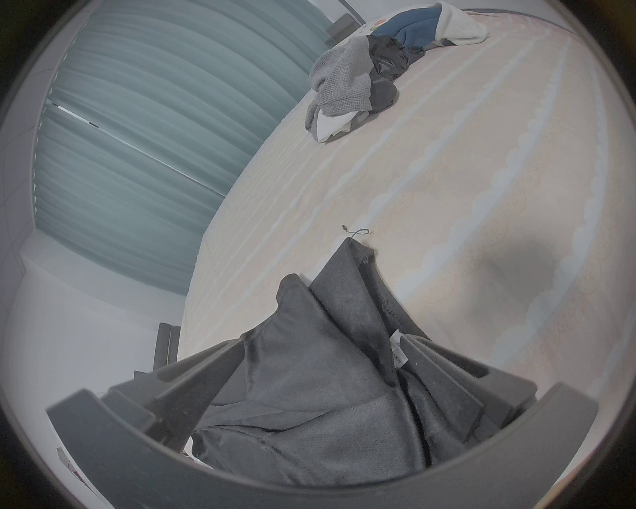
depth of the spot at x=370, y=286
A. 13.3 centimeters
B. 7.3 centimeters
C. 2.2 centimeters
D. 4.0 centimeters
A

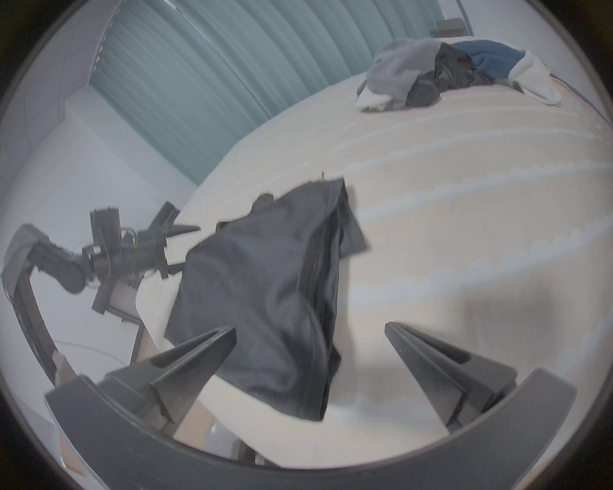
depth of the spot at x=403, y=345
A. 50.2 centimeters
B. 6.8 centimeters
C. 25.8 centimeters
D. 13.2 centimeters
B

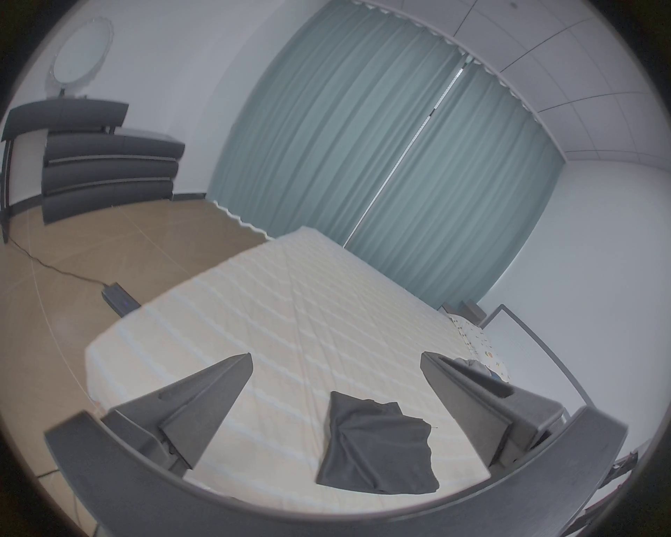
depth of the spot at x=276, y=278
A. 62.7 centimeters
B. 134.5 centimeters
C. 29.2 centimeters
A

